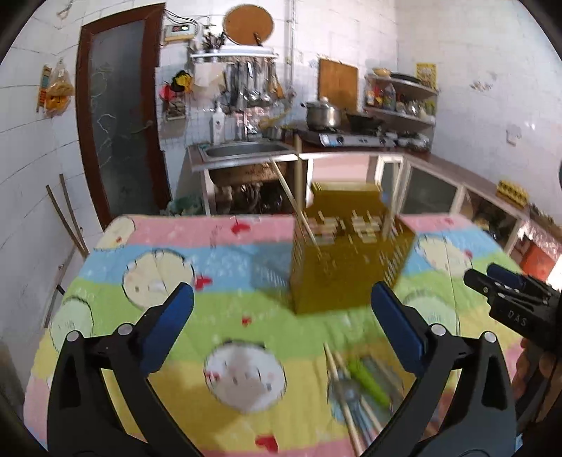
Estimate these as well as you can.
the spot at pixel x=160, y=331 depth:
71 millimeters
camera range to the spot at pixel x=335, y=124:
1265 millimeters
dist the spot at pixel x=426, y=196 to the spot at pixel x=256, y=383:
1673 millimeters
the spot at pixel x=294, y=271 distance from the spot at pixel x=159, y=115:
1390 millimeters
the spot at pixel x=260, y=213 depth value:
1503 millimeters
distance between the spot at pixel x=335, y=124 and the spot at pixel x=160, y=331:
1434 millimeters
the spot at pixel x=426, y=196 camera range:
1370 millimeters
